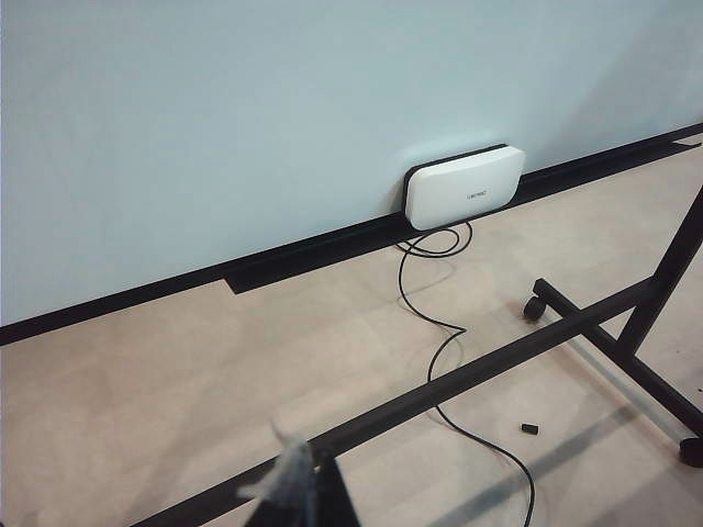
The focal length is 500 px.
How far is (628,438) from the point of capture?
3.465ft

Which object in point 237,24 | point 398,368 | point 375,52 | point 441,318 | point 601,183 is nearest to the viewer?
point 237,24

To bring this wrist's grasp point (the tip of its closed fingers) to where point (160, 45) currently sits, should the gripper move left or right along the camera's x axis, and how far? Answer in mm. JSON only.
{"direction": "left", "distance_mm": 110}

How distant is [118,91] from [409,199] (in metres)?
0.249

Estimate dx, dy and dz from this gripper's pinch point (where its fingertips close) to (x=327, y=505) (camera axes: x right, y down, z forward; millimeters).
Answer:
(4, 0, -16)

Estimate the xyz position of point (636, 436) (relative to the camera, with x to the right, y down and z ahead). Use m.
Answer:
(0.582, 0.363, 1.059)

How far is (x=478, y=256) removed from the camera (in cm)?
149.1

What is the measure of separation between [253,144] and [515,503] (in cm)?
87.5

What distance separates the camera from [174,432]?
1.042m

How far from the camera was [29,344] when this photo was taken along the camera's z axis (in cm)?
120.5

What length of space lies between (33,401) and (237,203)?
0.989m

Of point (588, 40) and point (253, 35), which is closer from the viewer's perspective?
point (253, 35)

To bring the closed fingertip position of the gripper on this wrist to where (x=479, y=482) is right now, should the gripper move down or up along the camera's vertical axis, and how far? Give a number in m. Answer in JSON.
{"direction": "down", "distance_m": 0.386}

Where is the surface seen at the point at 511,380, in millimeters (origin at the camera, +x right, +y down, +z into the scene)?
(348, 268, 1157)

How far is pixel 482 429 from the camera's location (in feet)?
3.477

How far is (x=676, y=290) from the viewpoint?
55.53 inches

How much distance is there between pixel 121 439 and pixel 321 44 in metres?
0.968

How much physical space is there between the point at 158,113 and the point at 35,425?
1.003 meters

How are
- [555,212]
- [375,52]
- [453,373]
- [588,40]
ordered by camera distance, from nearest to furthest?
1. [375,52]
2. [588,40]
3. [453,373]
4. [555,212]

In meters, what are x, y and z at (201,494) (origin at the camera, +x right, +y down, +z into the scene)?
(-0.204, 0.294, 0.641)

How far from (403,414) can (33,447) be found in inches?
30.79

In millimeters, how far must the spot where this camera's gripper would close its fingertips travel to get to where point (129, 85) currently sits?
288

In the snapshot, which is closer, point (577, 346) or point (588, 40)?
point (588, 40)

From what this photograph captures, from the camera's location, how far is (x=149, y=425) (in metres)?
1.052

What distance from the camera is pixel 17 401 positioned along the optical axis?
3.561 feet

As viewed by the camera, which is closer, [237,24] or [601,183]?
[237,24]

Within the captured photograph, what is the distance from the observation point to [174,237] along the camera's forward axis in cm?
38.2
